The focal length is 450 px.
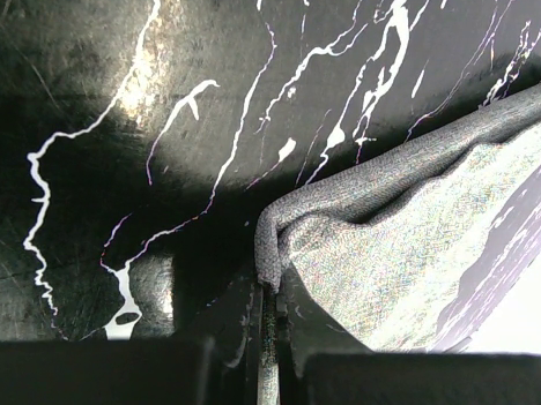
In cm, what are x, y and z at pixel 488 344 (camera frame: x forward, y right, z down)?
(78.0, 38.6, 25.2)

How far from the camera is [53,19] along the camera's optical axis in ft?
0.237

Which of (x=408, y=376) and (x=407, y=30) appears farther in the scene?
(x=407, y=30)

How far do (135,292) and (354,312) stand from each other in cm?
12.8

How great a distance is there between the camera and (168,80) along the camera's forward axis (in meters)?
0.092

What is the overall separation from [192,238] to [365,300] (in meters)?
0.124

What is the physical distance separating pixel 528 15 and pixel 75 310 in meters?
0.199

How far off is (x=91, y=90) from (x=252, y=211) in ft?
0.212

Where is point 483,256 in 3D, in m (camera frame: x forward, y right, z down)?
(0.416, 0.200, 0.051)

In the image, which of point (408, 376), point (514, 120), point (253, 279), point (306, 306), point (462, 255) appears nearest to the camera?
point (408, 376)

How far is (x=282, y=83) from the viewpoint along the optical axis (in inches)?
4.46

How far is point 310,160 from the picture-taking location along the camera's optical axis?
141mm

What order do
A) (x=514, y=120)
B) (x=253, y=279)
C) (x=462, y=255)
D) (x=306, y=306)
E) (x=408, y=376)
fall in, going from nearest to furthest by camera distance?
(x=408, y=376), (x=306, y=306), (x=253, y=279), (x=514, y=120), (x=462, y=255)

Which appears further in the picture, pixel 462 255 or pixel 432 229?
pixel 462 255

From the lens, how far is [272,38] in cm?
10.3

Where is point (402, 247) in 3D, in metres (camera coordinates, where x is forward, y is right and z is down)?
(0.209, 0.062, 0.021)

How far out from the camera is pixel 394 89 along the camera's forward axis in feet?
0.488

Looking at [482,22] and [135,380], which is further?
[482,22]

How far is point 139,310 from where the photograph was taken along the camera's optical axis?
128 mm

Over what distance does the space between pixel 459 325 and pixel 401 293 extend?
388 mm

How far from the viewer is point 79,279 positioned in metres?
0.107

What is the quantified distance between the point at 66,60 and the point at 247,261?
8.9 cm

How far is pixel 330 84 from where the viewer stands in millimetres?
125
